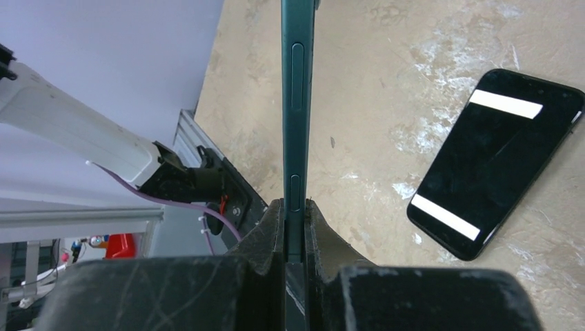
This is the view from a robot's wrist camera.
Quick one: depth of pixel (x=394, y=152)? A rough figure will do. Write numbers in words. three hundred three millimetres
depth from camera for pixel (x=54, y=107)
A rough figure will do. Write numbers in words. three hundred forty-seven millimetres
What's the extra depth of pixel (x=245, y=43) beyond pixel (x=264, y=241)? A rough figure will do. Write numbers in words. four hundred fifty-three millimetres
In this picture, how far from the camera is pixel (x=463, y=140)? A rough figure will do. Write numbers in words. two hundred forty-seven millimetres
